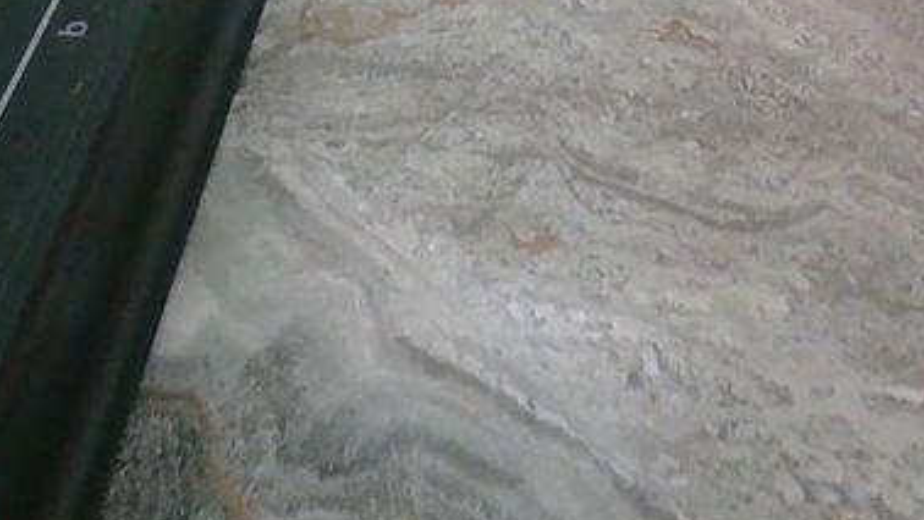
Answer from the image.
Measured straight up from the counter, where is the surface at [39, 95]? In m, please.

~0.039 meters

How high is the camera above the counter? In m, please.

~0.151 meters

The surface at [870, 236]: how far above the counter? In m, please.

~0.000 meters

